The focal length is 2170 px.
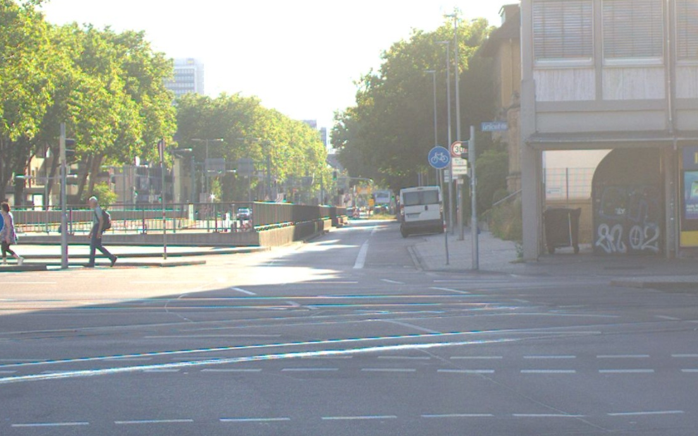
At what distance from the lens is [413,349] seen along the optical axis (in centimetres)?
2152

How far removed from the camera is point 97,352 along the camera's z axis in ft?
71.5

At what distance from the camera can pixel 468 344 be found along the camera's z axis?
22.5 metres

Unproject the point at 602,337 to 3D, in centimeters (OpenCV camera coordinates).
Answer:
(278, 130, 2367)

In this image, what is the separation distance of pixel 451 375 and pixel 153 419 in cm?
421

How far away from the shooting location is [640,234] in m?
58.3

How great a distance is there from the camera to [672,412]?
15.6 m

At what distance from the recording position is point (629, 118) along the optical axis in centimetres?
5507

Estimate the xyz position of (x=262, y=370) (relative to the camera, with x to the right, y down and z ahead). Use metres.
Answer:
(-0.76, 1.34, 19.10)

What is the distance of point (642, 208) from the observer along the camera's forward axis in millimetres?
58170

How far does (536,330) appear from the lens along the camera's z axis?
978 inches

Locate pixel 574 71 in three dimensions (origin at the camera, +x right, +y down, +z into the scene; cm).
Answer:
(575, -372, 5511)

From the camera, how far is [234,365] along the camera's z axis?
65.4ft
